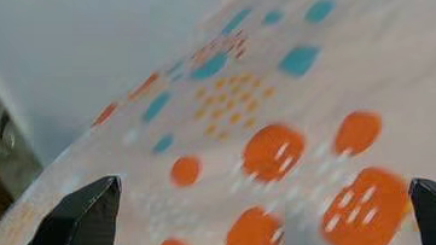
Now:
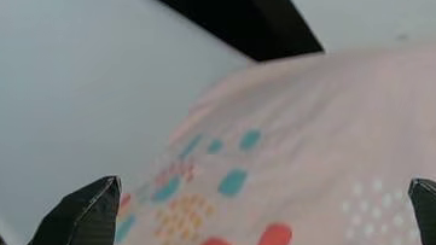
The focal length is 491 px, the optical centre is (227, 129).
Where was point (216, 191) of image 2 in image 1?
[277, 69]
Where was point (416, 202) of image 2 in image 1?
on the gripper
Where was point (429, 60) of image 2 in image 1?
out of view
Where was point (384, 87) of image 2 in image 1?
out of view
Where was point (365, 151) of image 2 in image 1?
out of view
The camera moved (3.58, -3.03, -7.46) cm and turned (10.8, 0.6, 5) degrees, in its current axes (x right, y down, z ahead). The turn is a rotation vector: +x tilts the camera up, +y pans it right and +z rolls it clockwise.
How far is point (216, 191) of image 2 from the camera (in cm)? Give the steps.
Match in image 1: (277, 69)
Lens distortion: small
Without the rotation = (277, 69) rotated by (-10.8, -0.6, -5) degrees = (270, 158)
Parallax in x = 270 − 216 = 54 px
Pixels from centre = 270 − 227 = 43 px
Depth = (focal length × move right − pixels from centre × move ahead) ÷ parallax = (491 × 3.58 − 43 × (-7.46)) ÷ 54 = (1757.78 − (-320.78)) ÷ 54 = 2078.56 ÷ 54 = 38.5 cm
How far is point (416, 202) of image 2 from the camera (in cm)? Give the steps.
Match in image 1: it moves with the camera, so can't triangulate
Depth by eye ≈ 11.5 cm
